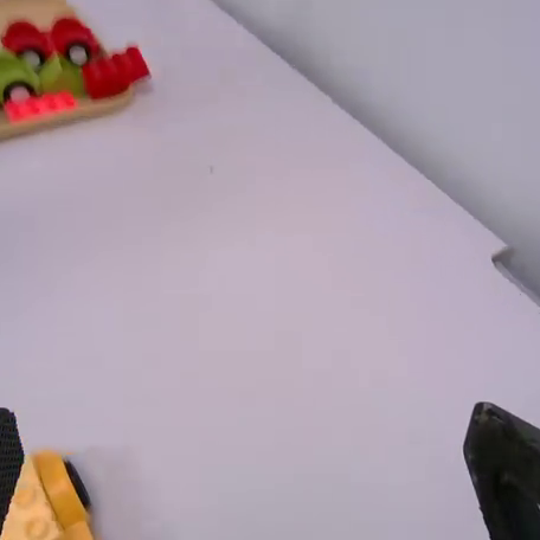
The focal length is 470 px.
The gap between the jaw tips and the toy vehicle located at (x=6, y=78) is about 17.5 inches.
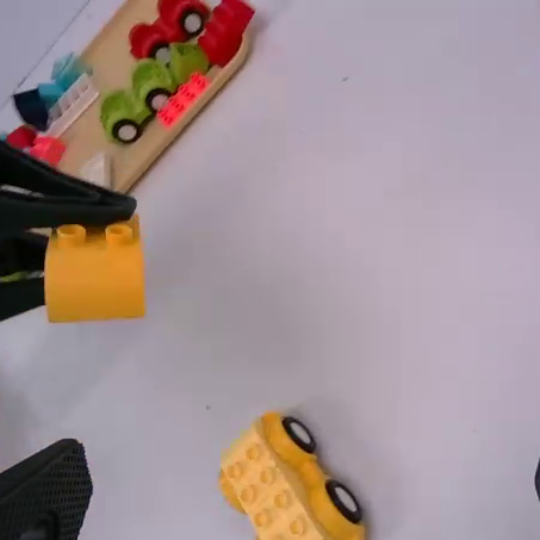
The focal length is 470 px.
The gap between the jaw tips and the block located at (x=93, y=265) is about 4.4 inches.
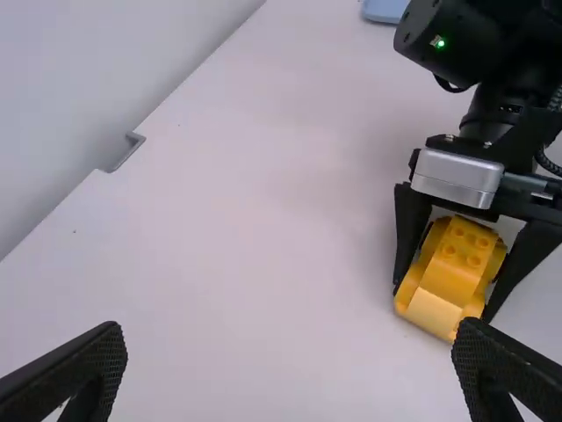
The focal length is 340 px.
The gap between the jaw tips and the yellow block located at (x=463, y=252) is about 7.0 inches.
